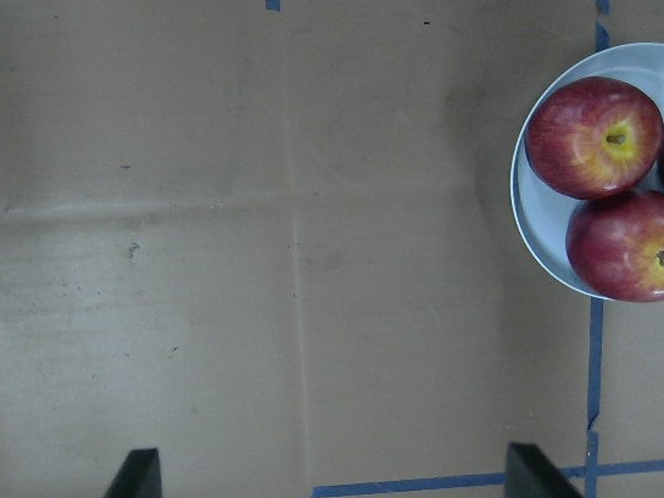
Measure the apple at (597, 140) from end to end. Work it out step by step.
Physical span ≈ 7.6 cm
Opposite edges: (552, 95), (638, 181)
Span in pixels = sqrt((638 - 552)^2 + (181 - 95)^2) = 122 px
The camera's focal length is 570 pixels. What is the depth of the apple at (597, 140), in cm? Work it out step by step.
Depth = focal length * physical span / span in pixels = 570 * 7.6 / 122 = 35.5 cm
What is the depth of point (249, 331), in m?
0.436
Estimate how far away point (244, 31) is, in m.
0.399
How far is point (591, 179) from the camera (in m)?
0.355
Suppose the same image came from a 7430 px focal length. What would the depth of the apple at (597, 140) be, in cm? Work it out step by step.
Depth = focal length * physical span / span in pixels = 7430 * 7.6 / 122 = 462.9 cm
